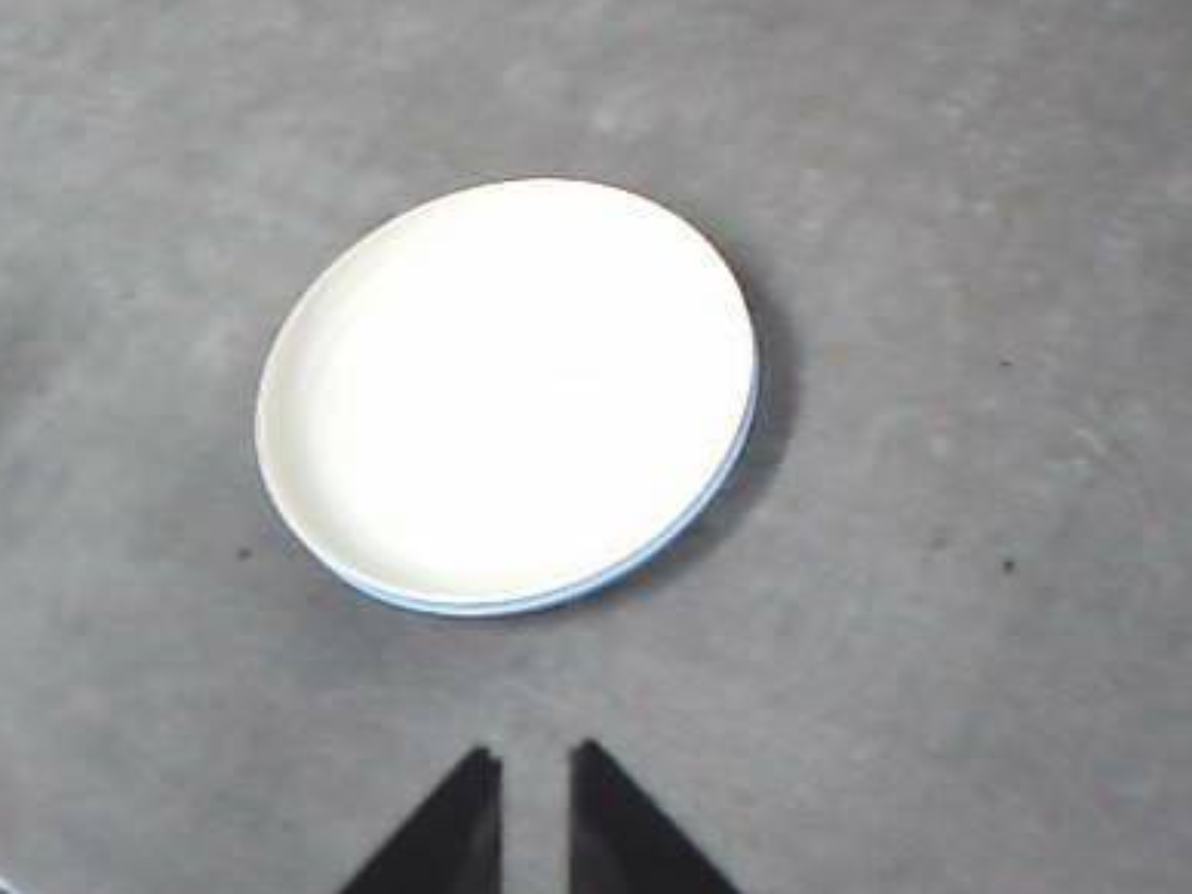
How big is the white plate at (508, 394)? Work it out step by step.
Physical span ≈ 20.1 cm
Opposite edges: (279, 511), (735, 283)
Span in pixels = √((735 - 279)² + (511 - 283)²) = 510 px
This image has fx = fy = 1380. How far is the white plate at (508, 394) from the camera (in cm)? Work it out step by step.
Depth = focal length · physical span / span in pixels = 1380 · 20.1 / 510 = 54.4 cm
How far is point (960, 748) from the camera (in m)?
0.454
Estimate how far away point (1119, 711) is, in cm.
44.7
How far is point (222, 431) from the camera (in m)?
0.614
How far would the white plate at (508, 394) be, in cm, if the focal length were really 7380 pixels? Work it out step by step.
Depth = focal length · physical span / span in pixels = 7380 · 20.1 / 510 = 290.9 cm
